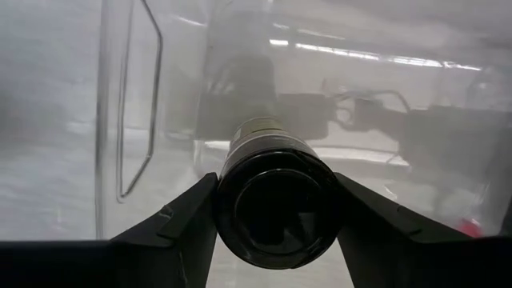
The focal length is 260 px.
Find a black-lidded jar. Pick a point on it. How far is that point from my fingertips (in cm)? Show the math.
Where the fingertips would meet: pixel (279, 188), depth ≈ 10.9 cm
Black-lidded jar: pixel (278, 203), depth ≈ 9.3 cm
Ahead = object depth − fingertip depth = 9.3 − 10.9 = -1.6 cm
Right of the fingertips ≈ -0.2 cm
Down from the fingertips ≈ 0.3 cm
Straight-line distance = √(ahead² + right² + down²) = √((-1.6)² + (-0.2)² + 0.3²) = 1.6 cm
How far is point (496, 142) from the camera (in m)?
0.203
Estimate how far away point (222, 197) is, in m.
0.093
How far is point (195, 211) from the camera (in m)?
0.072
